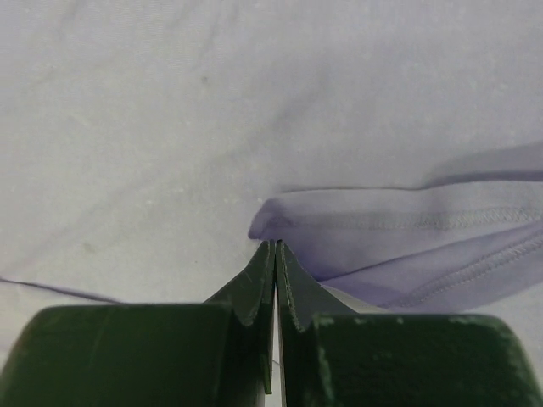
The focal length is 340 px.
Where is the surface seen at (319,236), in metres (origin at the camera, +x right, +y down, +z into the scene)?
(0.022, 0.015, 0.182)

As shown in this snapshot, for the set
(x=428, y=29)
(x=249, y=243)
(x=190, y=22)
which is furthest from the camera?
(x=249, y=243)

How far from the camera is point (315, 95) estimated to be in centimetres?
16.1

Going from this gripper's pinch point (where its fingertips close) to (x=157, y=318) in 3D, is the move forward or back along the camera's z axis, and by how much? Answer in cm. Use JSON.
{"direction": "back", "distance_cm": 11.7}

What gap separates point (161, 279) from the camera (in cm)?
21.4

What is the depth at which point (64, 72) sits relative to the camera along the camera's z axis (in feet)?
0.61

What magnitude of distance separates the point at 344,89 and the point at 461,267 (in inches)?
4.26

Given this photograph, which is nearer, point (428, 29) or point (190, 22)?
point (428, 29)

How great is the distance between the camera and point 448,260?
0.17 meters

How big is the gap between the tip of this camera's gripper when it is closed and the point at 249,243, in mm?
45

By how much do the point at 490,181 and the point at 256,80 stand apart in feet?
0.40

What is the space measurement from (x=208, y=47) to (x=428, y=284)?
167 mm

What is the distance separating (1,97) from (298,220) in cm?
19.3

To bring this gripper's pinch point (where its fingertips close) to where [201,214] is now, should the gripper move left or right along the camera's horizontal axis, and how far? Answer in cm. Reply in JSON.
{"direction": "left", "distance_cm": 4.3}

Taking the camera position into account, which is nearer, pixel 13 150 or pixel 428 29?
pixel 428 29

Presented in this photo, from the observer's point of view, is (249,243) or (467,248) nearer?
(467,248)

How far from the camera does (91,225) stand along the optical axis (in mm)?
213

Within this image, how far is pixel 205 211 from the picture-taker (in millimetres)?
192

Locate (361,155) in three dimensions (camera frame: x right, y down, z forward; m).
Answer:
(0.041, -0.026, 0.165)

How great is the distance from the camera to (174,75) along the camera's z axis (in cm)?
17.3

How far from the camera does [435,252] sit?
6.74 inches

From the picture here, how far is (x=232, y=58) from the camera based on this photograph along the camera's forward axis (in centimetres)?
16.4

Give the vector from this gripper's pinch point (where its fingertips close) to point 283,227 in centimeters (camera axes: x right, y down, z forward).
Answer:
(0.4, -0.7, 3.5)

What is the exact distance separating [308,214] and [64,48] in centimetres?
16.2

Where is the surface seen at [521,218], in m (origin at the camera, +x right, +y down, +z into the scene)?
(0.116, 0.005, 0.158)

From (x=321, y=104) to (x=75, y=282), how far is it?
0.671 ft

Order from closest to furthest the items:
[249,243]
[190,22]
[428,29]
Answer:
[428,29]
[190,22]
[249,243]
